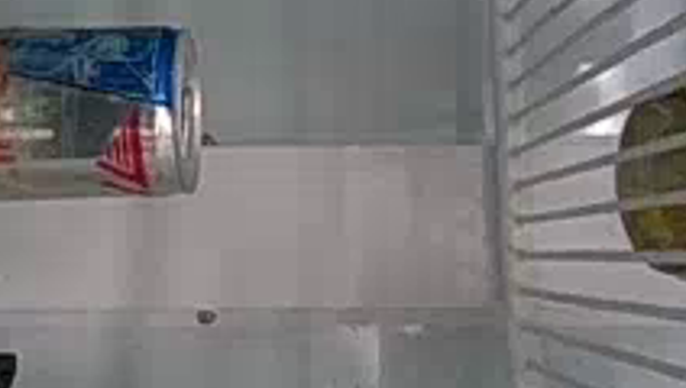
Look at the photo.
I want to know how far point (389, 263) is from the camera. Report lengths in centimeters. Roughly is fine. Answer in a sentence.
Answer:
In this image, the depth of point (389, 263) is roughly 36 centimeters.
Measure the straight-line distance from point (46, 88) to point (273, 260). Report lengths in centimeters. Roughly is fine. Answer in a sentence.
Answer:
Point (273, 260) lies at a distance from point (46, 88) of about 18 centimeters.
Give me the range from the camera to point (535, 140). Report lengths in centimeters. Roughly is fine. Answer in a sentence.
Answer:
The distance between the lens and point (535, 140) is 33 centimeters.
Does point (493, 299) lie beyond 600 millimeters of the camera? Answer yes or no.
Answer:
no
